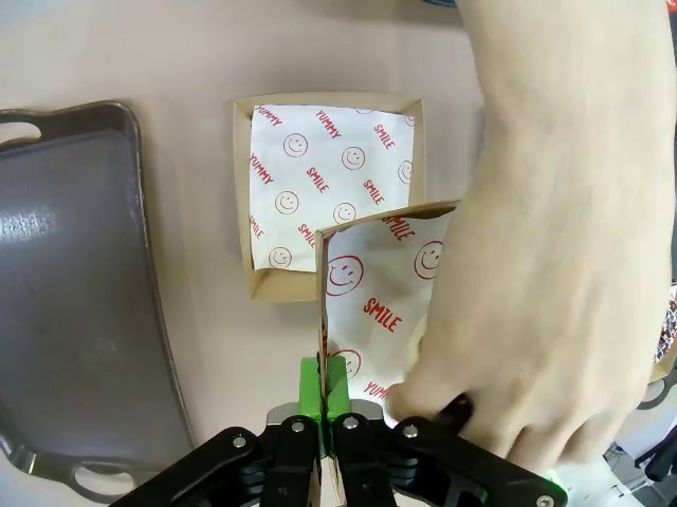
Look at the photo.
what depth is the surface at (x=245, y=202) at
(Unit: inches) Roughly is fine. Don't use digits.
eleven inches
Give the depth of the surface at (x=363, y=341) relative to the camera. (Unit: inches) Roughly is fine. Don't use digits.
six inches
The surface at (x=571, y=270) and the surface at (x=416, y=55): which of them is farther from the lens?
the surface at (x=416, y=55)
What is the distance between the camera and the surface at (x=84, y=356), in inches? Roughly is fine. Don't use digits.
twelve inches
